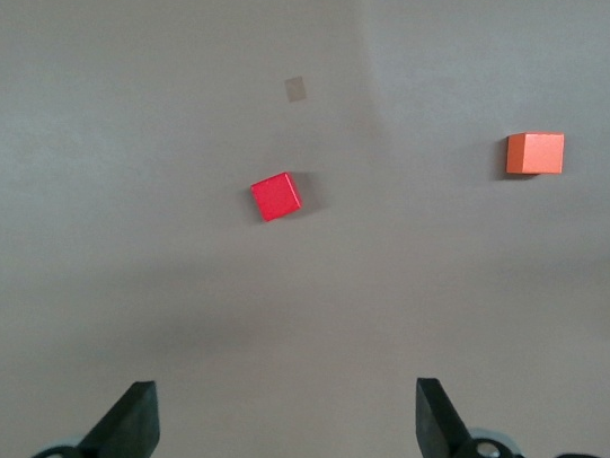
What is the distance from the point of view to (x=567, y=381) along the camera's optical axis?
0.606m

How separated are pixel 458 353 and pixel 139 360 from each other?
17.58 inches

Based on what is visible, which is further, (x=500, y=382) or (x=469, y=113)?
(x=500, y=382)

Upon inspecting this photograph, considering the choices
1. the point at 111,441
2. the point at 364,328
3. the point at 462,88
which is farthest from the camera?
the point at 364,328

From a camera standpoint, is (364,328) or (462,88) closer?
(462,88)

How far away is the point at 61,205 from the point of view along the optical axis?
1.935 feet

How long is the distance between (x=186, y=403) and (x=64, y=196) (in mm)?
330

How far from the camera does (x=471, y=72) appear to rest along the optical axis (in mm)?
549

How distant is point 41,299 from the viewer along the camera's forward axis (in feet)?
2.000

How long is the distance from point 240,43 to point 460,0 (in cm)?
28.3

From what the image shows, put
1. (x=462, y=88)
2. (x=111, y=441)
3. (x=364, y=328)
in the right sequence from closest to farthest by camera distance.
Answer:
(x=111, y=441)
(x=462, y=88)
(x=364, y=328)

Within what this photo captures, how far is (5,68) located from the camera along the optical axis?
56.5 centimetres

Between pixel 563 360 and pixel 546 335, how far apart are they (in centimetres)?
4.5

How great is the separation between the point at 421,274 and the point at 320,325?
0.504 feet

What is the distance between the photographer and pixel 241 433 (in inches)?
24.82

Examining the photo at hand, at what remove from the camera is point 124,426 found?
0.126m

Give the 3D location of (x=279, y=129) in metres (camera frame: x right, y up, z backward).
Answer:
(-0.033, 0.130, -0.567)

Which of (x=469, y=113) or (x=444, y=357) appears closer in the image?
(x=469, y=113)

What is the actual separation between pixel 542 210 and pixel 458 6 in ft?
0.942

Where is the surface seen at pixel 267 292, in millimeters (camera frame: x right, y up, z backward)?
(-50, -87, -599)

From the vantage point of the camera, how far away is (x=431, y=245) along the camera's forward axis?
584mm

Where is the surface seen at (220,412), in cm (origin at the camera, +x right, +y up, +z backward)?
(-12.0, -26.1, -62.7)

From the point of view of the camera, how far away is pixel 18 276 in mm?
606
